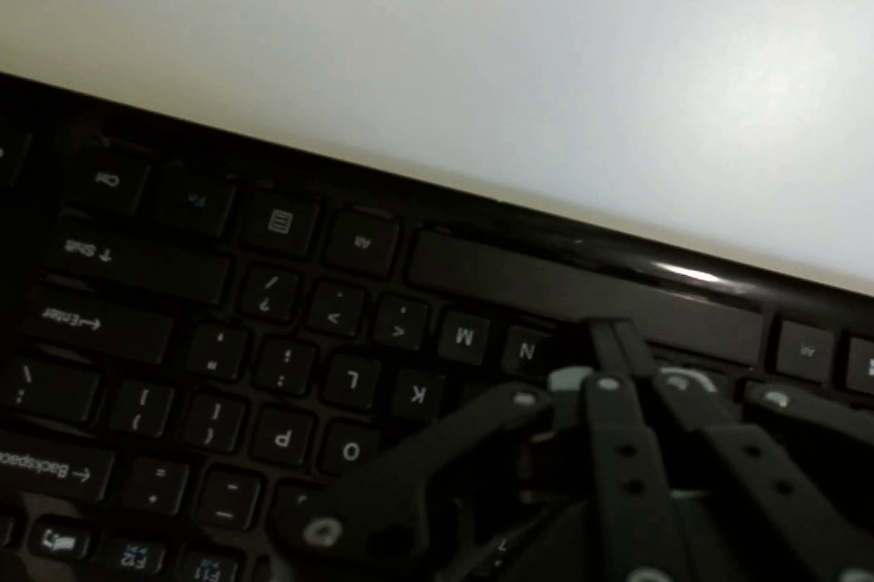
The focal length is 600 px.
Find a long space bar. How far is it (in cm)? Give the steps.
Position in the image: (491, 272)
Edges: (413, 255), (760, 340)
Size in pixels = √((760 − 413)² + (340 − 255)²) = 357 px
True size ≈ 10.9 cm
Depth = focal length × true size / size in pixels = 600 × 10.9 / 357 = 18.3 cm
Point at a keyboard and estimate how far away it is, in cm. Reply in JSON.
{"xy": [354, 309], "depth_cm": 17.1}
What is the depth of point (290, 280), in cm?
17.0
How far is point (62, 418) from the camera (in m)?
0.158
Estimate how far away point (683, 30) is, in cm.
20.7
